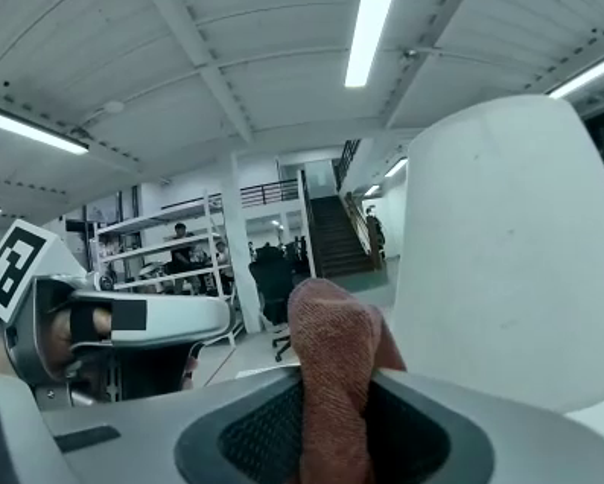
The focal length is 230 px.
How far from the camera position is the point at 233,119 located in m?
2.553

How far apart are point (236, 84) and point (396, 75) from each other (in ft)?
5.769

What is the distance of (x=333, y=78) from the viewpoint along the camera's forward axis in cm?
225.7

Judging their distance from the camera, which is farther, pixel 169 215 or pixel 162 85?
pixel 169 215

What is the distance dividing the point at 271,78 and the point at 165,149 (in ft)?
6.582

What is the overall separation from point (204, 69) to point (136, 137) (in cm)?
170.2

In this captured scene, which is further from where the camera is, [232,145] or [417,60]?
[232,145]

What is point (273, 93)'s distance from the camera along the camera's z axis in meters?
2.451

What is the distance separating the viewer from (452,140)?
12.0cm

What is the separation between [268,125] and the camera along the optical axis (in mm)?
3134

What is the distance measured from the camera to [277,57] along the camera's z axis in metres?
1.892

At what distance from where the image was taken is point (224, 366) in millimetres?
2182

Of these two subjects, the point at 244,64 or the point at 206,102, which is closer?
the point at 244,64

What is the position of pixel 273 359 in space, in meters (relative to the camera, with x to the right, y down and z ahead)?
(-0.316, 1.182, 2.161)

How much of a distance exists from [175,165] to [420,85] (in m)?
3.549

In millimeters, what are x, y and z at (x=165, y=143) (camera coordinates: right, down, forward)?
(-1981, -1404, 3016)

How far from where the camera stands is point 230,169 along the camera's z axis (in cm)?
322.0
